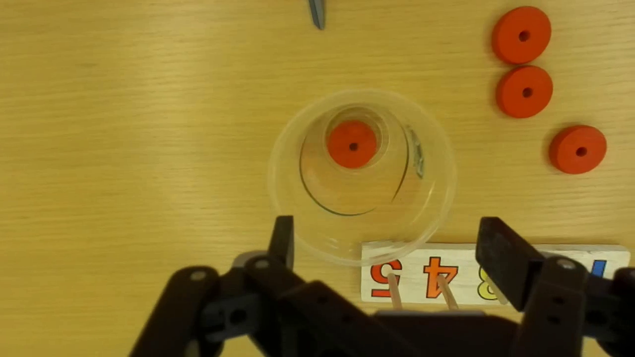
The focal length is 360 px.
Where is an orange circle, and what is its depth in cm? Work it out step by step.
Location: (342, 139)
Edge pixels: (334, 126), (369, 161)
Apparent size = sqrt((369 - 334)^2 + (161 - 126)^2) = 49 px
Physical size ≈ 3.5 cm
Depth = focal length * physical size / apparent size = 360 * 3.5 / 49 = 25.7 cm
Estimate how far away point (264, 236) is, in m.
0.32
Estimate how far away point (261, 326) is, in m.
0.12
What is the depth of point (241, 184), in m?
0.30
